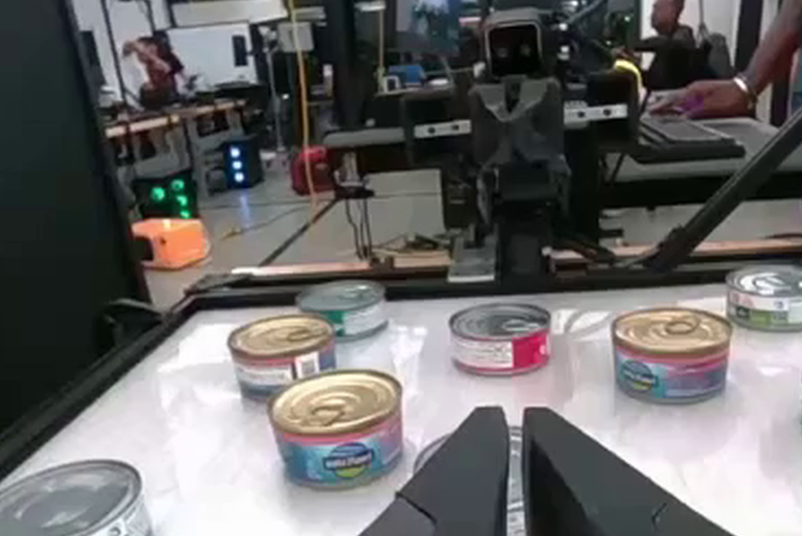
1. With only the camera's flash lighting them and equally reflective surfaces, which should I tell someone will look dimmer, the red-labelled can located at column 497, row 329 or the silver-lidded can located at column 60, row 528?
the red-labelled can
2. If a card slides sideways across the lens and the red-labelled can located at column 497, row 329 is still visible after the silver-lidded can located at column 60, row 528 is hidden, which side did the card come from, right or left?
left
3. If a tool sweeps the red-labelled can located at column 497, row 329 leftward in the camera image, does the red-labelled can located at column 497, row 329 get closer to the silver-lidded can located at column 60, row 528?
yes
4. In a depth visualization where nearer surfaces are drawn brighter, which would appear darker, the red-labelled can located at column 497, row 329 or the silver-lidded can located at column 60, row 528?
the red-labelled can
